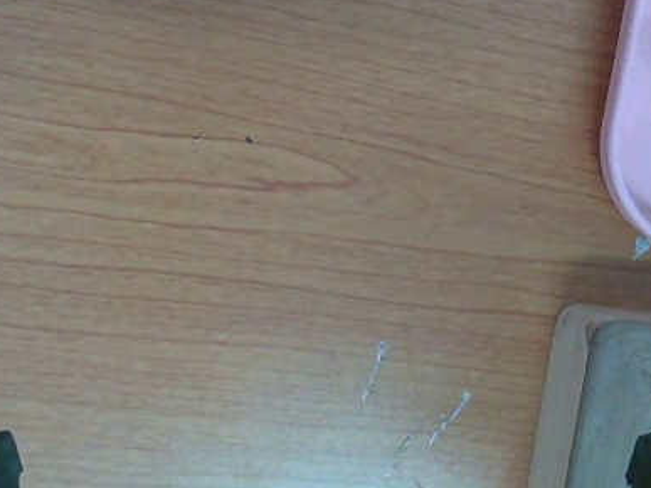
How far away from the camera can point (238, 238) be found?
19.3 centimetres

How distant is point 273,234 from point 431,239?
0.048 meters

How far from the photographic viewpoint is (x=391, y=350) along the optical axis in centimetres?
20.4

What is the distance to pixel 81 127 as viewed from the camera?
183 millimetres

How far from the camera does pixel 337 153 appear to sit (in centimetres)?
19.5

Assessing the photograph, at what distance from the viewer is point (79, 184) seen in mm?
185

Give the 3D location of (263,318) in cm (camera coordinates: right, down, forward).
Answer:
(-1.9, 2.2, 19.7)

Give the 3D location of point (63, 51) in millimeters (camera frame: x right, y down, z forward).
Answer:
(-73, -53, 180)

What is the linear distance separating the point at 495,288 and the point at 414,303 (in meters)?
0.026

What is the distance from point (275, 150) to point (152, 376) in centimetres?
7.6

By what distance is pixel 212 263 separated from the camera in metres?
0.193

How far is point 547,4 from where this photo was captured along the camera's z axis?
199 mm

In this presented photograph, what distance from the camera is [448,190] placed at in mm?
201

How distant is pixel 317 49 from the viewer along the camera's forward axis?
0.190 m

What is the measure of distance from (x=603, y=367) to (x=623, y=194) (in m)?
0.051

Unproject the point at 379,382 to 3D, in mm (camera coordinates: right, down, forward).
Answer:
(17, 43, 205)

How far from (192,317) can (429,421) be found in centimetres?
8.1
